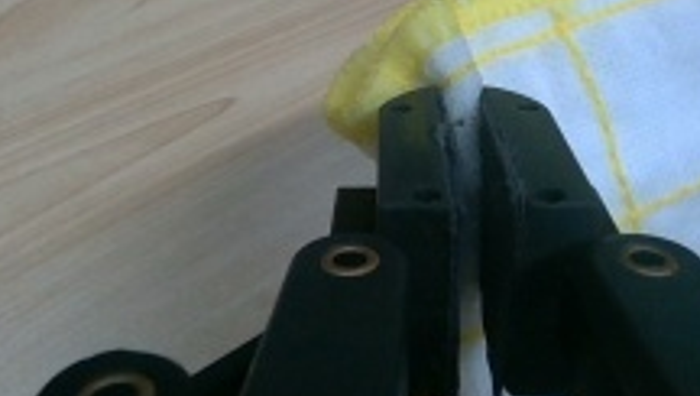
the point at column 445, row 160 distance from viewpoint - 86 millimeters
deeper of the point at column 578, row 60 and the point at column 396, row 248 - The point at column 578, row 60
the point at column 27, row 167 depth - 192 millimeters
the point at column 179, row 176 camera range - 195 millimeters
